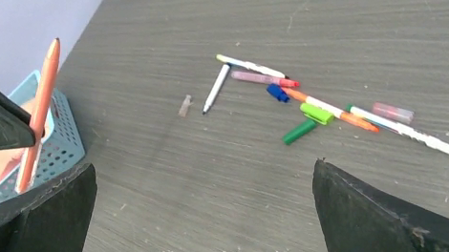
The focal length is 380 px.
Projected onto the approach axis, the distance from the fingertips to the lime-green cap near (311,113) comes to 20.8 cm.
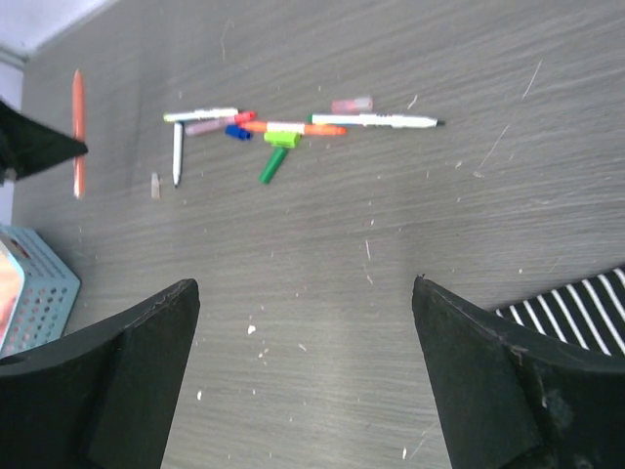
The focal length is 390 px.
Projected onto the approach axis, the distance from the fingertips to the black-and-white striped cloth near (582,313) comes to 4.0 cm.
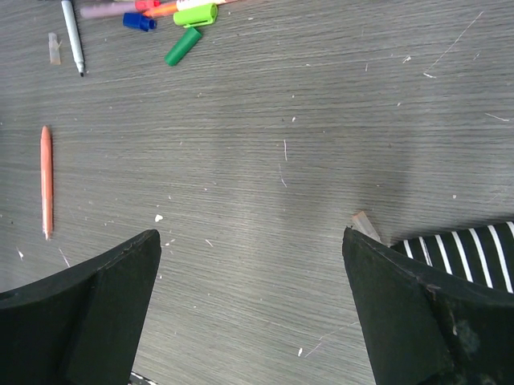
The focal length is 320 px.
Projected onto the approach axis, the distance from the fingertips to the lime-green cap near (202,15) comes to 20.5 cm.
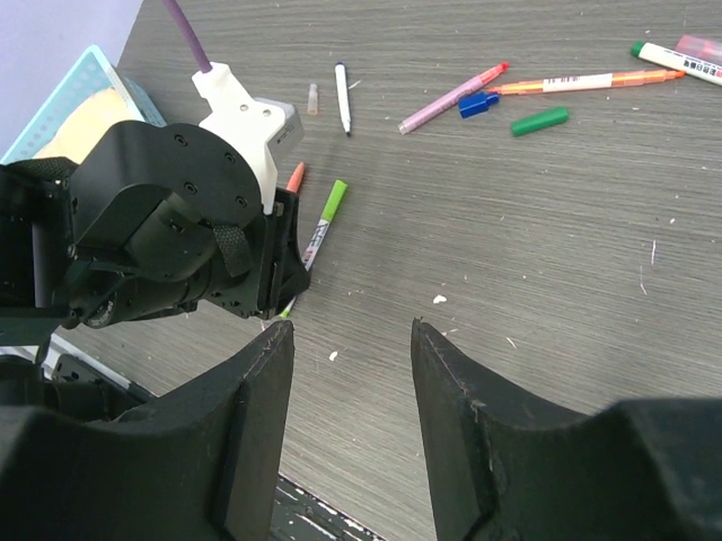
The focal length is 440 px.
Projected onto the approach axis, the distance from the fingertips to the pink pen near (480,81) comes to 28.8 cm.
